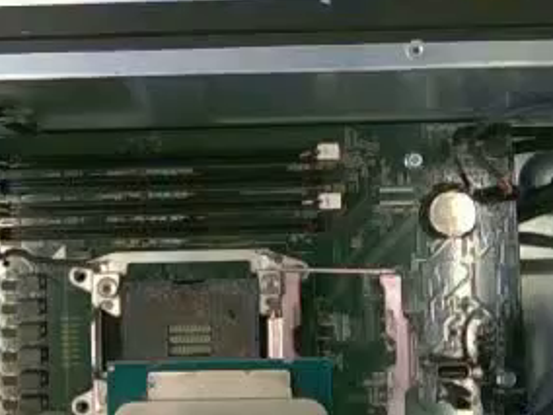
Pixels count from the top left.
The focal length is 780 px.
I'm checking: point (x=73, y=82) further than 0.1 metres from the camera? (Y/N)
Y
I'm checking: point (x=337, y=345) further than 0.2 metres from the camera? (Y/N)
Y
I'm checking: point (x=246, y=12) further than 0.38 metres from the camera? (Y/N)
N
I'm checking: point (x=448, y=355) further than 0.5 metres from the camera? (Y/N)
N
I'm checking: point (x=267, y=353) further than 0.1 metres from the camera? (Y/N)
Y
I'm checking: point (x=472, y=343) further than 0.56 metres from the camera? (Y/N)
N
